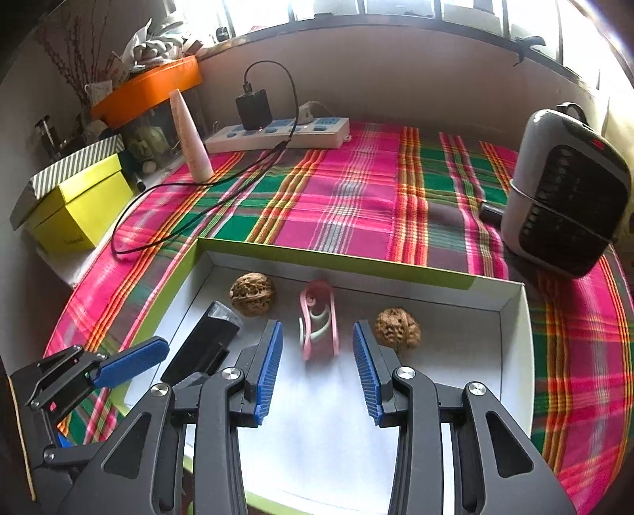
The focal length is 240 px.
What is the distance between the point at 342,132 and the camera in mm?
316

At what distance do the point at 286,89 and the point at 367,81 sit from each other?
16.4 centimetres

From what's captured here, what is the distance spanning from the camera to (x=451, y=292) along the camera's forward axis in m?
0.136

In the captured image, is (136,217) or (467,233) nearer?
(467,233)

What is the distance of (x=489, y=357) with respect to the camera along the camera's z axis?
4.71 inches

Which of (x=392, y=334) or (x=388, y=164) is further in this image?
(x=388, y=164)

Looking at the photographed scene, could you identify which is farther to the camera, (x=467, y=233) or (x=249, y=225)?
(x=249, y=225)

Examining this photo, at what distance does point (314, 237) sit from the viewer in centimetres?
20.7

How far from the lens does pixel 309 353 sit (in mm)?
136

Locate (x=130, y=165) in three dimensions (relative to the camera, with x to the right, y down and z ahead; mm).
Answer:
(-412, -224, 395)

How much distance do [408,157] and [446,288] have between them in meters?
0.217

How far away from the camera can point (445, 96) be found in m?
0.316

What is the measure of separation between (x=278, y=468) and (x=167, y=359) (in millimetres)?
113

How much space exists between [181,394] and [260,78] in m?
0.545

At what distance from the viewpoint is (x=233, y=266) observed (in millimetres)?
193

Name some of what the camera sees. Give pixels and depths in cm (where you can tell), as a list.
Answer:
- black charger (253,109): 32.7 cm
- white power strip (277,136): 32.6 cm
- yellow box (79,205)
- grey heater (566,194)
- pink clip (319,317): 14.3 cm

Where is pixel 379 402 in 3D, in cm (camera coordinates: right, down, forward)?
(2.1, 4.5, 7.0)

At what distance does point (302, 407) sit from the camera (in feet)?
0.408
